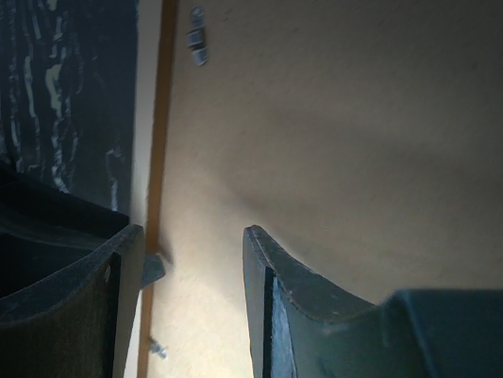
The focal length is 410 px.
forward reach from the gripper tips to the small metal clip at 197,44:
3 in
